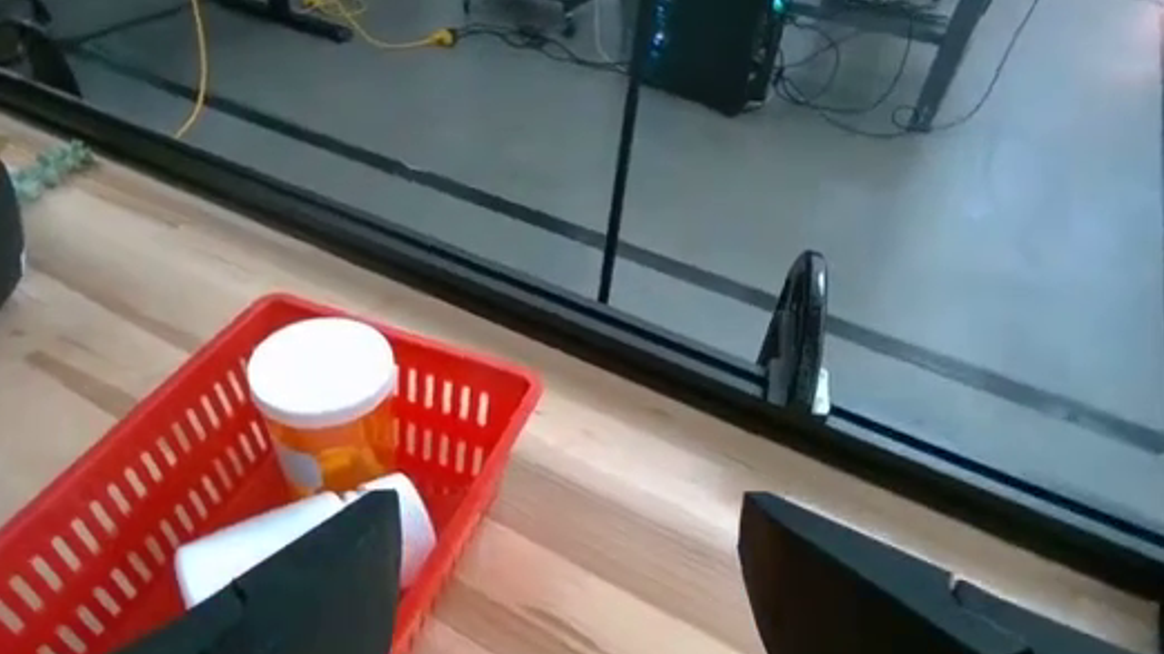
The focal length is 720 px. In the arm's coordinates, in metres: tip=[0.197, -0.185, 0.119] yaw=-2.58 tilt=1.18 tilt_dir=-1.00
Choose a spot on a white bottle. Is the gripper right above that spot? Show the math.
White bottle: pixel (219, 556)
Spot straight below the gripper: below the image
Error right in the image ≈ -0.096 m
Error up in the image ≈ 0.051 m
Image right, in the arm's axes = (cos(yaw), sin(yaw)) = (cos(-2.58), sin(-2.58)) = (-0.846, -0.533)
Image up, in the arm's axes = (-sin(yaw), cos(yaw)) = (0.533, -0.846)
Move = error right × image right + error up × image up = -0.096 × (-0.846, -0.533) + 0.051 × (0.533, -0.846) = (0.108, 0.008) m
Goal = tip + move = (0.197, -0.185) + (0.108, 0.008) = (0.305, -0.177) m
Length of the move = √(0.108² + 0.008²) = 0.108 m
Lined up (within 0.02 m)? 0.108 ≥ 0.02, so no
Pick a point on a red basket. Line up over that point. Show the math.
Red basket: pixel (65, 585)
Spot straight below the gripper: below the image
Error right in the image ≈ -0.142 m
Error up in the image ≈ 0.046 m
Image right, in the arm's axes = (cos(yaw), sin(yaw)) = (cos(-2.58), sin(-2.58)) = (-0.846, -0.533)
Image up, in the arm's axes = (-sin(yaw), cos(yaw)) = (0.533, -0.846)
Move = error right × image right + error up × image up = -0.142 × (-0.846, -0.533) + 0.046 × (0.533, -0.846) = (0.145, 0.037) m
Goal = tip + move = (0.197, -0.185) + (0.145, 0.037) = (0.342, -0.148) m
Length of the move = √(0.145² + 0.037²) = 0.150 m
Already lined up (within 0.02 m)? 0.150 ≥ 0.02, so no
